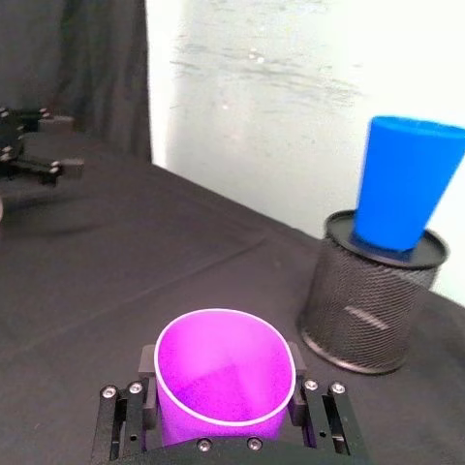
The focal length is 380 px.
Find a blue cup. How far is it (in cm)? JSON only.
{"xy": [413, 157], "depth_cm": 22.7}
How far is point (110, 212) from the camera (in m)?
0.497
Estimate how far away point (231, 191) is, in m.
0.967
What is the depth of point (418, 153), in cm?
22.4
